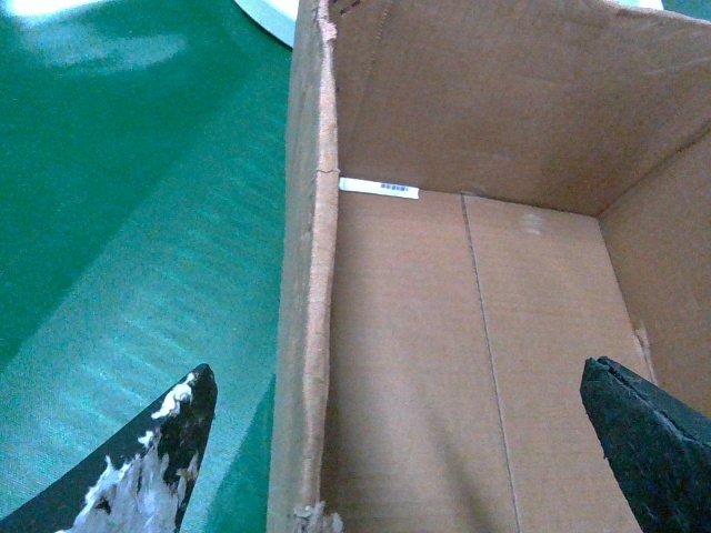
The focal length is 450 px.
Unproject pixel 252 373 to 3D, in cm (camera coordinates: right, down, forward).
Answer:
(-7.7, 6.6, 30.5)

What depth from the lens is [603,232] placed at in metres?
0.434

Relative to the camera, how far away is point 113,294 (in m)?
0.309

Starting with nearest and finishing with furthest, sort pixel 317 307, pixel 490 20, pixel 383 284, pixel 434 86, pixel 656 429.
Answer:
pixel 656 429 < pixel 317 307 < pixel 490 20 < pixel 434 86 < pixel 383 284

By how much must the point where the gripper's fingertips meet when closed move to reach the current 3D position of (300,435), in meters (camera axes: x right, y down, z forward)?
(-0.024, 0.014, 0.004)

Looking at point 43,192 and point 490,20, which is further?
point 43,192

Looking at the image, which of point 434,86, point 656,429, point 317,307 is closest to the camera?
point 656,429

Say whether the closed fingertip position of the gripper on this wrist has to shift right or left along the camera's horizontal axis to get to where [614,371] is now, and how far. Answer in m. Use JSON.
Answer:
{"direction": "right", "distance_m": 0.045}

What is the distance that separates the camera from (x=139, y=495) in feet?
0.225

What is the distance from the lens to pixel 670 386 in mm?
354

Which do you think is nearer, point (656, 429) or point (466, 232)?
point (656, 429)

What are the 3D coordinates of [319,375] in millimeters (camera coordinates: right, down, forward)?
(-11, 24, 109)

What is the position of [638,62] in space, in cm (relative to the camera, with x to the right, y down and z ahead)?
(17.9, -14.1, 28.9)

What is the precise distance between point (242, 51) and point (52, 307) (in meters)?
0.302

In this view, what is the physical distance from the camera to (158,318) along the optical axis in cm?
30.8

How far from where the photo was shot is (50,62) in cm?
38.8

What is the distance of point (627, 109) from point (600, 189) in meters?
0.095

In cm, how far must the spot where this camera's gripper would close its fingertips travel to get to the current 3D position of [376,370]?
21.7

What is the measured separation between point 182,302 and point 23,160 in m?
0.172

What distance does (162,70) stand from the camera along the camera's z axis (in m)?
0.413

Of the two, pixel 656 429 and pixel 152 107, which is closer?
pixel 656 429

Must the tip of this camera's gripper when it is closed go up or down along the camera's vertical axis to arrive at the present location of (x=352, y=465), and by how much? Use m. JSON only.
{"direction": "down", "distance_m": 0.096}

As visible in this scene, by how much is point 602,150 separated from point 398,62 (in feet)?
0.622

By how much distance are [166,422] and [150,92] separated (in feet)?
1.330

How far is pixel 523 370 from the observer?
34.1cm

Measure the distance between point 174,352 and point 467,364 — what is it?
207 mm

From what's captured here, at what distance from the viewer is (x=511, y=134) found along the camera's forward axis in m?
0.343
